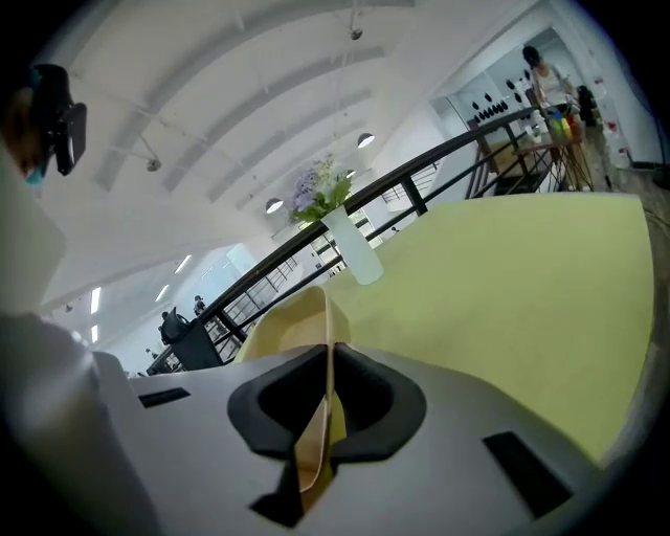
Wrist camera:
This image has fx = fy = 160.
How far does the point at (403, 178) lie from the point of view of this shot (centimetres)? around 74 cm
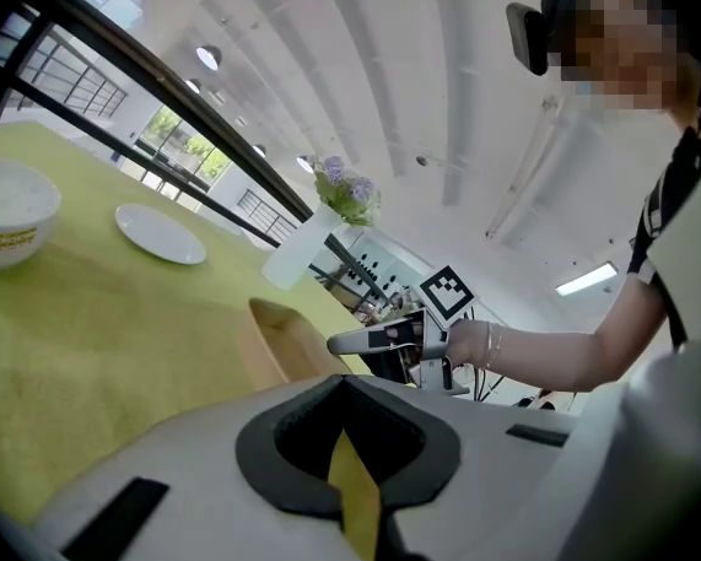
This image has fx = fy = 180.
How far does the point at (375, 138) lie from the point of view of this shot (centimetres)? around 346 cm
